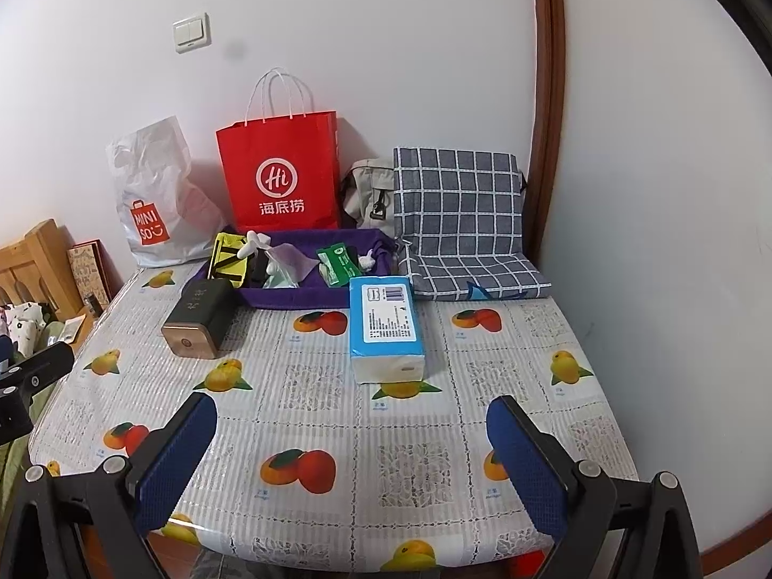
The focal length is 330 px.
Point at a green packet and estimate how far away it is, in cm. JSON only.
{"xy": [338, 269], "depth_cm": 56.4}
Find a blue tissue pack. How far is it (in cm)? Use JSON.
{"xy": [385, 344], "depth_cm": 38.9}
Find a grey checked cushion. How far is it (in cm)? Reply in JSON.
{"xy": [456, 201], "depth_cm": 58.5}
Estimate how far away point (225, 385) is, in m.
0.416
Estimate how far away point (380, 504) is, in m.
0.288
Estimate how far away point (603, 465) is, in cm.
27.4
